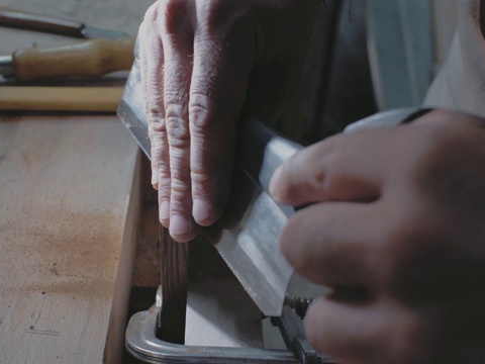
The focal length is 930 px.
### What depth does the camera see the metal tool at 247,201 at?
Around 62.7 cm.

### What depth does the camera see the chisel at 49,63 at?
Around 98.7 cm.

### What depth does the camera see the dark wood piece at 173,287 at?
Around 75.0 cm.

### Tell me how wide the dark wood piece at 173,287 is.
Approximately 2.0 cm.

